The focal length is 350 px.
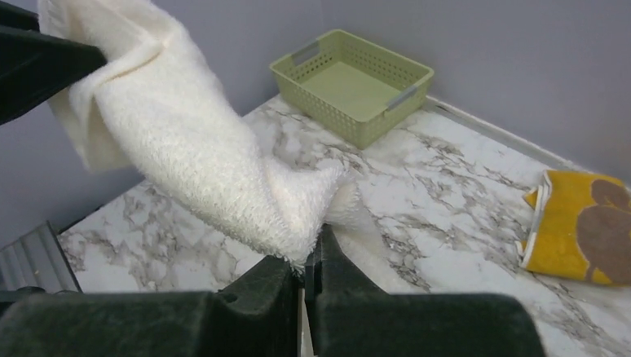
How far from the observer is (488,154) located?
2.087 feet

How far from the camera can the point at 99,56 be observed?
24.7 centimetres

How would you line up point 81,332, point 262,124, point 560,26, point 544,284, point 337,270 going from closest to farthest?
1. point 81,332
2. point 337,270
3. point 544,284
4. point 560,26
5. point 262,124

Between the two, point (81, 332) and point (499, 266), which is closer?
point (81, 332)

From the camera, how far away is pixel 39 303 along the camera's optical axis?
0.034m

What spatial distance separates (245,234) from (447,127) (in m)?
0.648

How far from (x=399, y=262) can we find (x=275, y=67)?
0.501 m

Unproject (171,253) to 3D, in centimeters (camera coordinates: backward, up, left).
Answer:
(-59.6, -12.7, 24.1)

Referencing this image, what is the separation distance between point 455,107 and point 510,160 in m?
0.168

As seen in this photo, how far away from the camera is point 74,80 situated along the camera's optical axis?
251 mm

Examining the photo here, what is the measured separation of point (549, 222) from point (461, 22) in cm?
36.8

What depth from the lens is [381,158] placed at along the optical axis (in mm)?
669

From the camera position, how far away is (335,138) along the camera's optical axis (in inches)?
28.39

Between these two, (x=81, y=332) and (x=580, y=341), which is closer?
(x=81, y=332)

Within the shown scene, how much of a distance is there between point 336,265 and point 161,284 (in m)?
0.549

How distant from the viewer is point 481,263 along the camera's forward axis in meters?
0.504

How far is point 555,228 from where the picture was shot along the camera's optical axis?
1.561ft

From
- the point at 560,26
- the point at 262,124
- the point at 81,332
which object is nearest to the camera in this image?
the point at 81,332

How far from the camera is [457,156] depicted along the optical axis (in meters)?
0.643

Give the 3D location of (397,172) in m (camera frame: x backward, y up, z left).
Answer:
(-0.641, 0.011, -0.149)

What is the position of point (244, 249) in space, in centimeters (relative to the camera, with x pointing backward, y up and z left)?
(-58.2, -11.7, 11.5)

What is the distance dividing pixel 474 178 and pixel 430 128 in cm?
14.7

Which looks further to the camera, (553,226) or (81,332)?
(553,226)
